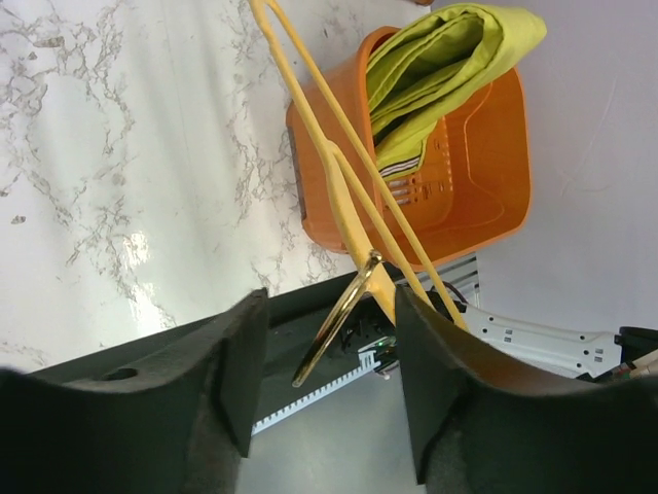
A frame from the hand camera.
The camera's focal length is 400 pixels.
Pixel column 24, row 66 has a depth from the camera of 0.360 metres.
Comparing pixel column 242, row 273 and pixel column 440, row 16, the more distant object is pixel column 242, row 273.
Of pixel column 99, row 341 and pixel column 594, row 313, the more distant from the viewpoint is pixel column 594, row 313.
